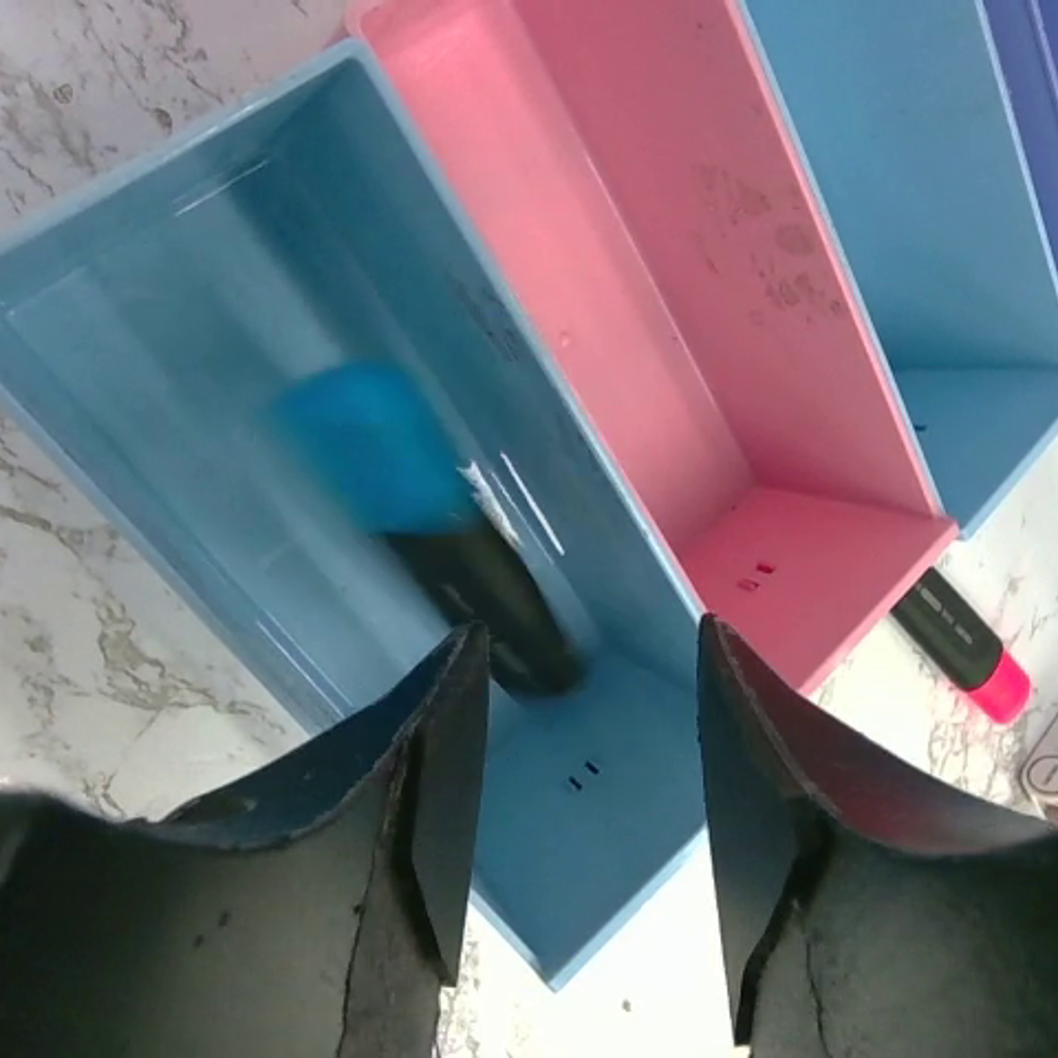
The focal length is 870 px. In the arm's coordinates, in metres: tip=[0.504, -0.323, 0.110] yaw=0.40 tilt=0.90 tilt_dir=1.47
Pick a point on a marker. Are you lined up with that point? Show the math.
Marker: at (933, 616)
Going straight down, the gripper lands at: (450, 581)
Error right in the picture ≈ 0.201 m
Error up in the picture ≈ -0.035 m
Picture right, in the arm's axes = (cos(yaw), sin(yaw)) = (cos(0.40), sin(0.40)) = (0.921, 0.389)
Picture up, in the arm's axes = (-sin(yaw), cos(yaw)) = (-0.389, 0.921)
Move = error right × picture right + error up × picture up = 0.201 × (0.921, 0.389) + (-0.035) × (-0.389, 0.921) = (0.199, 0.046) m
Target = tip + move = (0.504, -0.323) + (0.199, 0.046) = (0.703, -0.277) m
Distance to move = √(0.199² + 0.046²) = 0.204 m
Lined up (within 0.02 m)? 0.204 ≥ 0.02, so no
